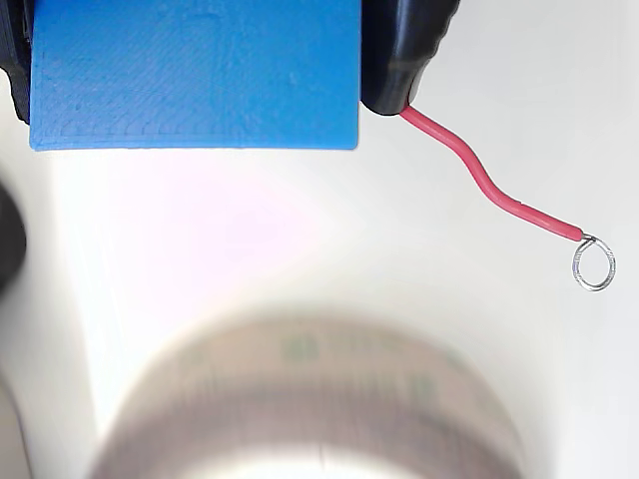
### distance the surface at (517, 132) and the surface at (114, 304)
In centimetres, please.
About 17.5 cm apart.

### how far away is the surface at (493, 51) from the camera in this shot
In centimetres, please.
Roughly 23.5 cm from the viewpoint.

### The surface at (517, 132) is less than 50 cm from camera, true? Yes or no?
Yes

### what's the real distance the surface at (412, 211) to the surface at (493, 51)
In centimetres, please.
About 6.8 cm, straight-line.

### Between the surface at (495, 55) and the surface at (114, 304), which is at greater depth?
The surface at (114, 304) is farther.

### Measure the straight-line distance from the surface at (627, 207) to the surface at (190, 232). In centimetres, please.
My estimate is 17.5 cm.

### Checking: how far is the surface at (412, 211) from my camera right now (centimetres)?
I'd estimate 25.4 cm.

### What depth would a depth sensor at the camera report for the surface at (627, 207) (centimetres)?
It's about 24.6 cm away.

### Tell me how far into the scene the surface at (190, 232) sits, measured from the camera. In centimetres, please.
26.5 cm, roughly.

